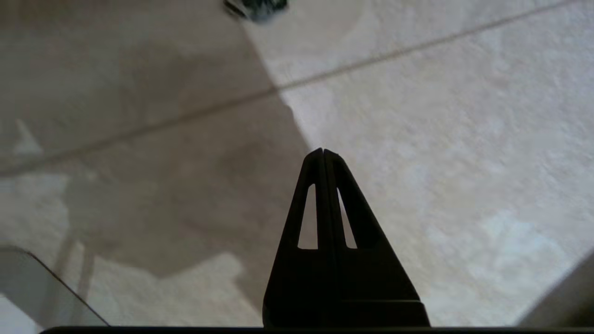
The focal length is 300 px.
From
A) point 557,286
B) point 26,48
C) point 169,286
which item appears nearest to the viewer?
point 26,48

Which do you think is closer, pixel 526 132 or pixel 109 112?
pixel 109 112

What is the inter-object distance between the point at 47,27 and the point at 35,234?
0.358ft

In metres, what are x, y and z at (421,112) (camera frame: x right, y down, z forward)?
(0.080, -0.037, 0.191)

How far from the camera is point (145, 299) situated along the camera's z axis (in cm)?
18.9

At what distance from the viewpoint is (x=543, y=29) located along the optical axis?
0.662 feet

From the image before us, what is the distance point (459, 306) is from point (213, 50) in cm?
28.1

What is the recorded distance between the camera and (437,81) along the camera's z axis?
0.19 meters

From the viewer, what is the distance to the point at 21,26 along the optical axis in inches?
5.57

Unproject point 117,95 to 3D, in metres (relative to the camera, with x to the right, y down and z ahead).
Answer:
(-0.095, -0.040, 0.159)

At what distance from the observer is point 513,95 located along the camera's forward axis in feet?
0.69

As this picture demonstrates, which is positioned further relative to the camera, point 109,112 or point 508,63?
point 508,63

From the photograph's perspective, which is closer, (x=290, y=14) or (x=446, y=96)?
(x=290, y=14)

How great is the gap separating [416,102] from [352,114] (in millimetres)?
44

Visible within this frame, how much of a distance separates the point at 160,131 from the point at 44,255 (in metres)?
0.10

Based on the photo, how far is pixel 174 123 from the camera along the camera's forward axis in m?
0.17

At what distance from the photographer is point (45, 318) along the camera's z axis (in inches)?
6.11

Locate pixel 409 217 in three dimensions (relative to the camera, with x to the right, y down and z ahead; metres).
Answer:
(0.081, 0.034, 0.214)

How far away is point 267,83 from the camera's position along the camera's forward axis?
0.17 metres

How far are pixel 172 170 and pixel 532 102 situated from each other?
0.25 metres

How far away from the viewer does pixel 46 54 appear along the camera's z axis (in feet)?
0.48

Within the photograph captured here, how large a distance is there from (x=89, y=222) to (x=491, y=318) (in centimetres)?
33.9

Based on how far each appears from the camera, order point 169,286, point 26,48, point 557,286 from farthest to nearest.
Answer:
point 557,286 → point 169,286 → point 26,48
